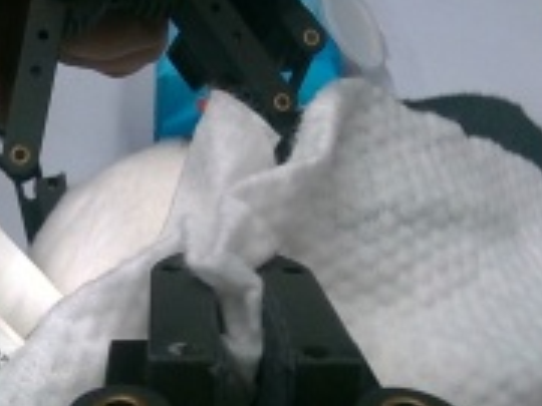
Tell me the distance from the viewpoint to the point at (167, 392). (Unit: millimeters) 73 mm, roughly.
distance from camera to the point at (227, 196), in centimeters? The camera is 11.3 cm from the point at (227, 196).
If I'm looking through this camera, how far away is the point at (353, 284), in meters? The camera is 0.128 m from the point at (353, 284).
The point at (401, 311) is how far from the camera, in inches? Close to 5.0 in.
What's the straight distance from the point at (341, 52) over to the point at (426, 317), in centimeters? About 34.0 cm.
